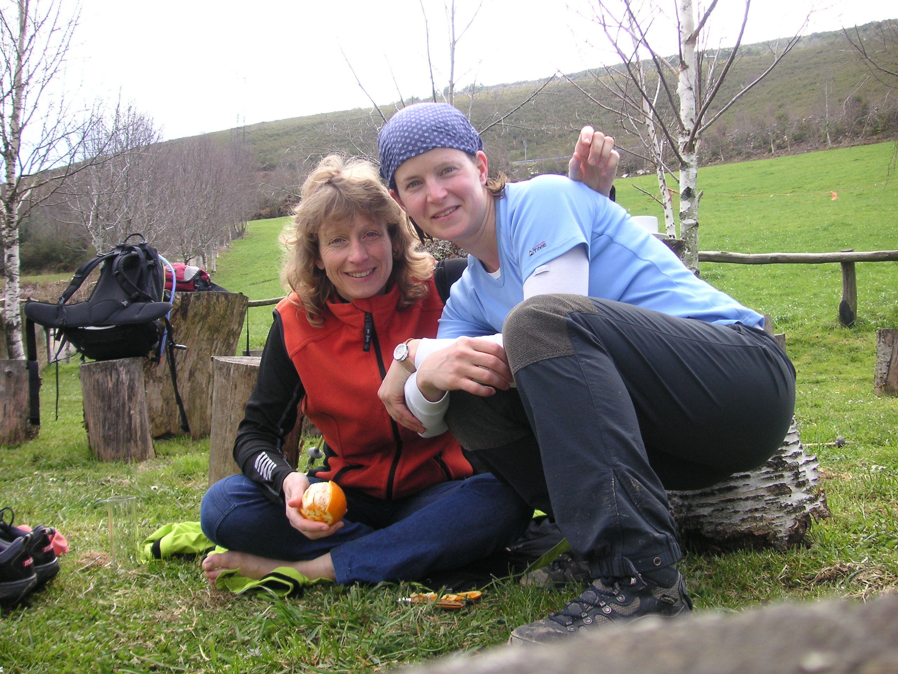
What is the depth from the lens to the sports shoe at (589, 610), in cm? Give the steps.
Edge pixels: (509, 638), (690, 600)
True size across the view ≈ 27.9 cm
Apparent size = √((690 − 509)² + (638 − 600)²) = 185 px
Focal length ≈ 960 px
Distance from the camera = focal length × true size ÷ apparent size = 960 × 27.9 ÷ 185 = 144.8 cm
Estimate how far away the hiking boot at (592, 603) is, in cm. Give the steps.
Edge pixels: (509, 637), (690, 599)
True size across the view ≈ 27.8 cm
Apparent size = √((690 − 509)² + (637 − 599)²) = 185 px
Distance from the camera = focal length × true size ÷ apparent size = 960 × 27.8 ÷ 185 = 144.3 cm
